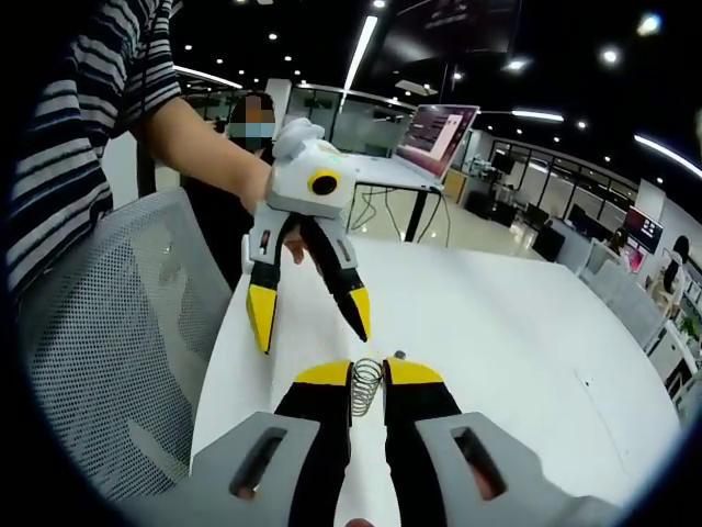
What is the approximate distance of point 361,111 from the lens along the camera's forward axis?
4.531 metres

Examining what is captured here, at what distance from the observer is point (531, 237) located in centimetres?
363.6

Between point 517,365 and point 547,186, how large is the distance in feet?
17.099

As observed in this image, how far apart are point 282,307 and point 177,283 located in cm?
14.9

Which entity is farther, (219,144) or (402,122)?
(402,122)

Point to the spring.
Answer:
(366, 385)

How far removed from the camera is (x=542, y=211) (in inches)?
141.12

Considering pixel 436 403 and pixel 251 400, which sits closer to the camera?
pixel 436 403

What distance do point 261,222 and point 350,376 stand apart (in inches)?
5.92

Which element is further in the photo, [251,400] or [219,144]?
[219,144]

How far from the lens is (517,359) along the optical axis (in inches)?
11.33

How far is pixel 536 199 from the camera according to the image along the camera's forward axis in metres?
3.775

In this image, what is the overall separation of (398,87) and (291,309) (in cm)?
546.0

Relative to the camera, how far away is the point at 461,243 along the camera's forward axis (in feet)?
9.331

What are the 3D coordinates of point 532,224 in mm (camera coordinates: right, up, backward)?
(3585, 734, -3811)

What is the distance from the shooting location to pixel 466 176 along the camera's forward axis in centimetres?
420.4

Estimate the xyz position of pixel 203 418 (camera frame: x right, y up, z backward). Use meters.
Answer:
(-0.149, -0.152, -0.144)

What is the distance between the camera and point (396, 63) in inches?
127.32
